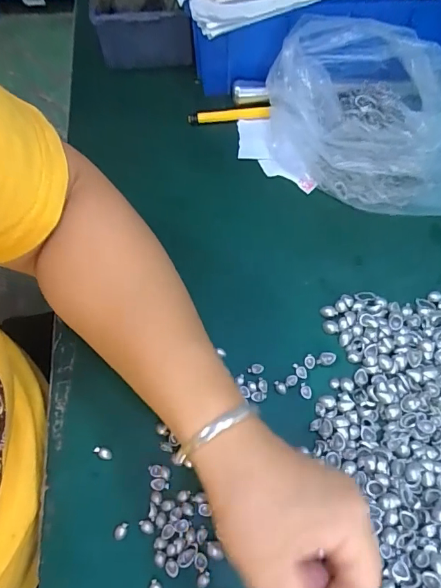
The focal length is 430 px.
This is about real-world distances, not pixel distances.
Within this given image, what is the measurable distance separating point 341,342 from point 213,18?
0.273m

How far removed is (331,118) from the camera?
40.7 cm

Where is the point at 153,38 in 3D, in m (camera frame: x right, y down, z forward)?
(-0.066, -0.253, 0.480)

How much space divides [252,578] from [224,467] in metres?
0.050

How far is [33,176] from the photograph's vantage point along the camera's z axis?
24.7cm

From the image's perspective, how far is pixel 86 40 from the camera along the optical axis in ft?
1.555

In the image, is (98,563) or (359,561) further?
(98,563)

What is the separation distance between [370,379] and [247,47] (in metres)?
0.342

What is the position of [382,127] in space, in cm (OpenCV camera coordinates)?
(13.9, -13.9, 38.3)

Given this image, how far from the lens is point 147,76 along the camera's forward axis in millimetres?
487

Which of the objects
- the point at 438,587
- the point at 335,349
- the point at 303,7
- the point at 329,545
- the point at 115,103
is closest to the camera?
the point at 329,545

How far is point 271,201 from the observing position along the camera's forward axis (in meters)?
0.402

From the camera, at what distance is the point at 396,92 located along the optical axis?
0.439m

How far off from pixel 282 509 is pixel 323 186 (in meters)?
0.301

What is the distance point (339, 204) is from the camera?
40.0cm

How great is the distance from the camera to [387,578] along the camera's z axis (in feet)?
0.757

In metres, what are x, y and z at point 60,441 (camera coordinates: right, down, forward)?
(-0.110, 0.103, 0.290)

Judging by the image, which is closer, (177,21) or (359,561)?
(359,561)

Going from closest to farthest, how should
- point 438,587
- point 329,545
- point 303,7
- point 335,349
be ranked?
point 329,545 < point 438,587 < point 335,349 < point 303,7

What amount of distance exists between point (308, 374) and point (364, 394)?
0.139 ft

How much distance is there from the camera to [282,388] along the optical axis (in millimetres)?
304

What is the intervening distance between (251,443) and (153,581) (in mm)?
121

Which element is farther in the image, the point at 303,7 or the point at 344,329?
the point at 303,7
